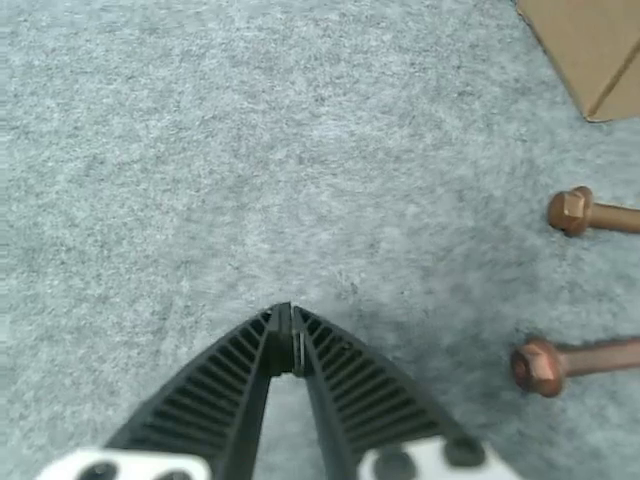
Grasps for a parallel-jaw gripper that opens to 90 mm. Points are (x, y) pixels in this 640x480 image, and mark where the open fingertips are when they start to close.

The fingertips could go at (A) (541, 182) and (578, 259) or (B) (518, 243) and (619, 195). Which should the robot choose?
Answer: A

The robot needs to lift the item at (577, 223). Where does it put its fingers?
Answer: [[561, 251], [566, 185]]

